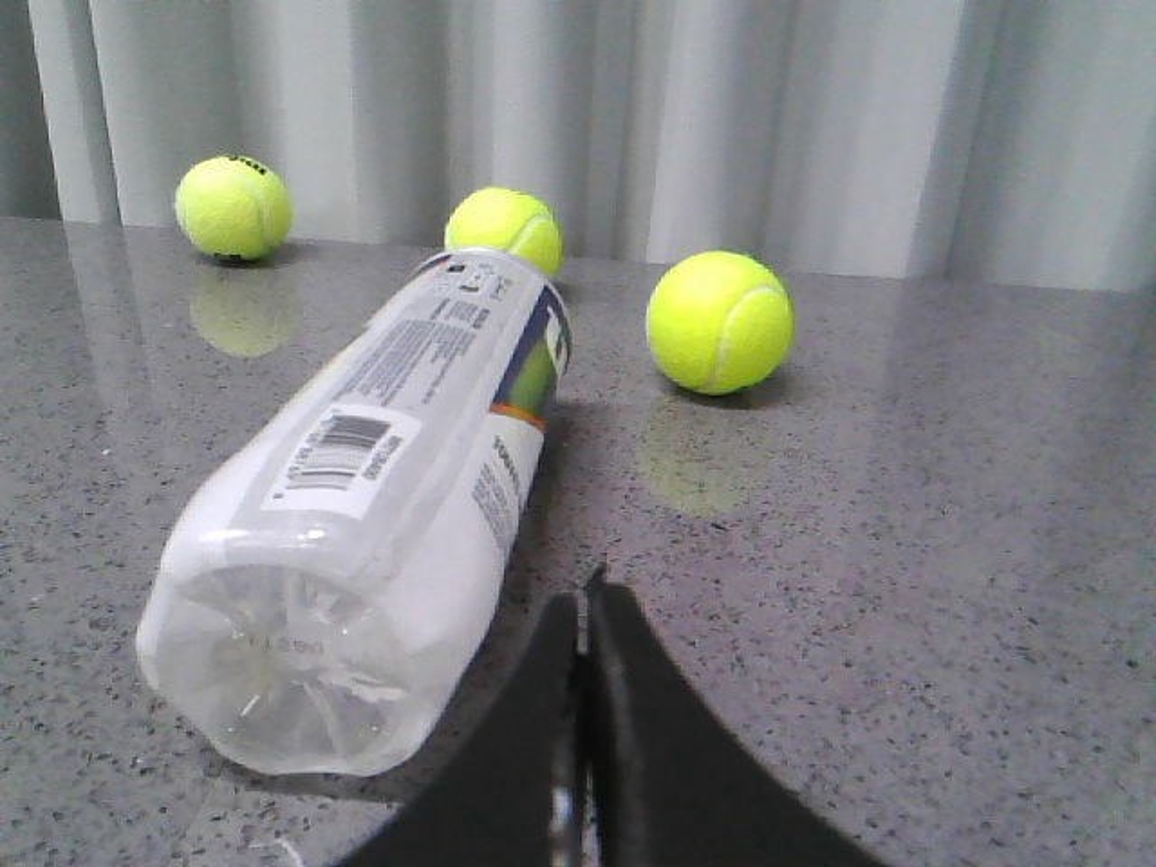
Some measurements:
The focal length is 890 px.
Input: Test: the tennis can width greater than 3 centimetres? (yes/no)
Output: Yes.
